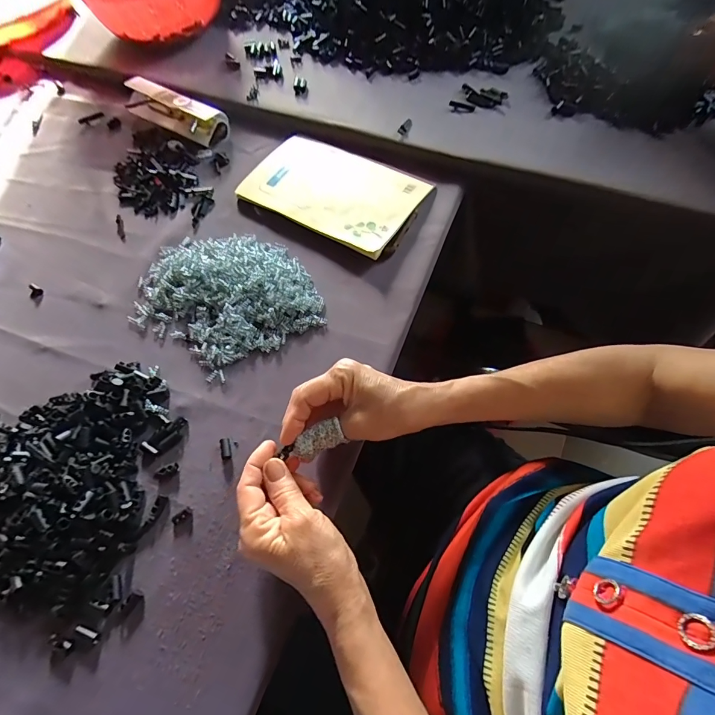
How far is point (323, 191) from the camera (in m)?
0.455
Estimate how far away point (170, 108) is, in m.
0.502
